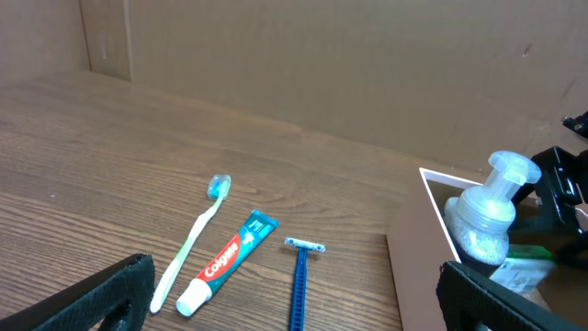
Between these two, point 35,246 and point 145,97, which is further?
point 145,97

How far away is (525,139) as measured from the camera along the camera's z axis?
22.20 inches

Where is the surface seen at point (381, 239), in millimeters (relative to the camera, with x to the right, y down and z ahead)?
(110, 92, 374)

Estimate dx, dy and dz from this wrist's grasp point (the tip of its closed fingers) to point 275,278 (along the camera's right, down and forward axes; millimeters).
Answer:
(-18, 76, 198)

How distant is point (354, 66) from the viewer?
0.55m

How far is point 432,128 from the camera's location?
58.1cm

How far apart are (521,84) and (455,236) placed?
0.42m

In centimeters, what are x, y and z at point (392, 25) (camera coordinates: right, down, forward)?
(16.7, -23.9, 50.3)

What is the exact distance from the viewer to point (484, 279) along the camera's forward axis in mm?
77

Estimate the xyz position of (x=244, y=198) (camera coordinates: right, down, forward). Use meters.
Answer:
(-0.064, 0.041, 0.387)

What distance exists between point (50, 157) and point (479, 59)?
2.181ft

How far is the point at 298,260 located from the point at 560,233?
0.22 metres

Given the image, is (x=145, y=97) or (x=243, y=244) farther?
(x=145, y=97)

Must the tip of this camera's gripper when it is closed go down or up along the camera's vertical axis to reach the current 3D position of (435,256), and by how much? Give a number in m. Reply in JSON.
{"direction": "down", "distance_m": 0.041}

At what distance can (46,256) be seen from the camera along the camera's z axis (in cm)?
26.1

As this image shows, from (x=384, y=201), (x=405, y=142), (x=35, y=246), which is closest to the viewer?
(x=35, y=246)

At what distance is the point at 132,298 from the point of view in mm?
84

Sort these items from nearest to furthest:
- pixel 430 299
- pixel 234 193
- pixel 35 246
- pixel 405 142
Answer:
pixel 430 299
pixel 35 246
pixel 234 193
pixel 405 142

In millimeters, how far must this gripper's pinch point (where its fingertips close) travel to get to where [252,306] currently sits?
194

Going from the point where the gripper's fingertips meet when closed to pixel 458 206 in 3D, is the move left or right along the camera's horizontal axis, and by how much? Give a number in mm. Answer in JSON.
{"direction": "right", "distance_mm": 145}

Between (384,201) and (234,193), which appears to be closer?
(234,193)

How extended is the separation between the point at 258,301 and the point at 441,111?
48.4 centimetres

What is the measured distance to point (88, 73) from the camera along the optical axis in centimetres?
63.4

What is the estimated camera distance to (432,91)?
0.55 meters

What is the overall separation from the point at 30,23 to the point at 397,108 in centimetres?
68.3

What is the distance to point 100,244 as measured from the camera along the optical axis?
283 millimetres

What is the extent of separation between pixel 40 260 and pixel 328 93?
0.49 m
